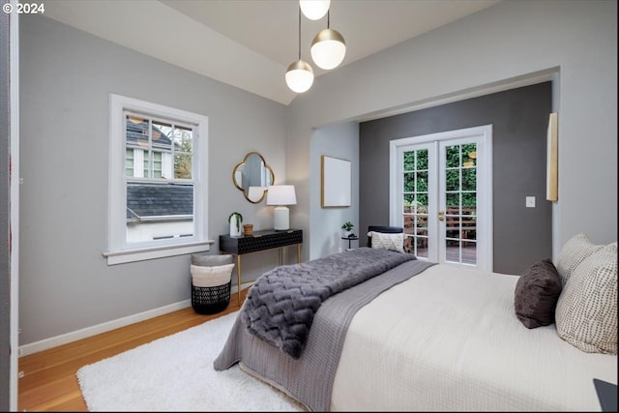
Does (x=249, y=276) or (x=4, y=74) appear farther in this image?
(x=249, y=276)

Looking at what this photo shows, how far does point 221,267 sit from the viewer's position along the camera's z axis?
2566mm

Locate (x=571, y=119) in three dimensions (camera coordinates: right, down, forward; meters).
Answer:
(1.44, -0.48, 1.49)

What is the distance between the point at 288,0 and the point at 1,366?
2.71 m

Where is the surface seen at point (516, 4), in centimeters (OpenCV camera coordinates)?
(147, -143, 192)

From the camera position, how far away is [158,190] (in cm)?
280

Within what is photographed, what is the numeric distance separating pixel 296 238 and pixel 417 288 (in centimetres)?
192

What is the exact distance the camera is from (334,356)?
3.29 ft

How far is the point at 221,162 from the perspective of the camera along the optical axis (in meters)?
3.06

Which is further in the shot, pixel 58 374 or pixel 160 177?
pixel 160 177

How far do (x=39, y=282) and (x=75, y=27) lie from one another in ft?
6.30

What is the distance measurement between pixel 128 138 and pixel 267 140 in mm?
1573

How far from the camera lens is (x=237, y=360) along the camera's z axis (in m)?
1.06

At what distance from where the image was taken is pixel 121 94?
2.32 meters

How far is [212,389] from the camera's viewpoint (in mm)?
545

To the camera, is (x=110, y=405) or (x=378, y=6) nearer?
(x=110, y=405)

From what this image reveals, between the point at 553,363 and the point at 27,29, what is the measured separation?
133 inches

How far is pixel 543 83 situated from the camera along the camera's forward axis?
7.97 feet

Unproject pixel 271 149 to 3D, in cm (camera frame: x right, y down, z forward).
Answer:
(-50, -75, 356)

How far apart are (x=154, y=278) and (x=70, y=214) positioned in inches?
34.0

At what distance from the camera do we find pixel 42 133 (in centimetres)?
192

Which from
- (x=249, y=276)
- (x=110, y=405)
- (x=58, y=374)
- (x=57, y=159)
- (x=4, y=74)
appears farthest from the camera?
(x=249, y=276)

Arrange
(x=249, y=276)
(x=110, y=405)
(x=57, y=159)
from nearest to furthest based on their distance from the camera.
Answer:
(x=110, y=405) < (x=57, y=159) < (x=249, y=276)
